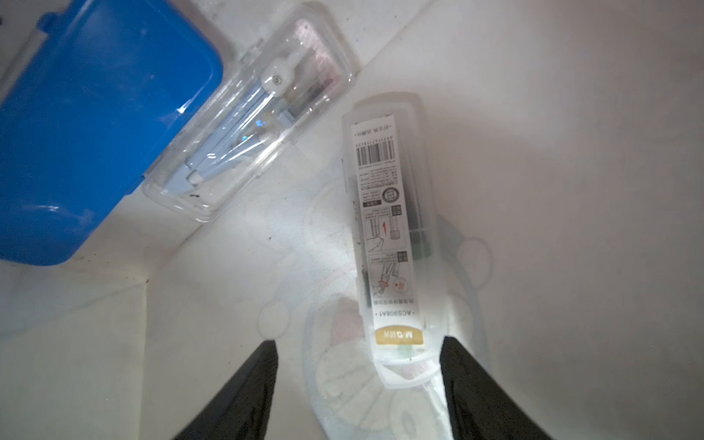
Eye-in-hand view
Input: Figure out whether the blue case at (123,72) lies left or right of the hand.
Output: Left
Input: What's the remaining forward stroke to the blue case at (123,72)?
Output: 5.0 centimeters
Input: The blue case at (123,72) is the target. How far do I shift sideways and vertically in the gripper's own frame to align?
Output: 9.3 centimeters left / 9.2 centimeters up
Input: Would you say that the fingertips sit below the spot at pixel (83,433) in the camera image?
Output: No
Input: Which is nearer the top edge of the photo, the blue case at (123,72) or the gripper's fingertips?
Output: The blue case at (123,72)
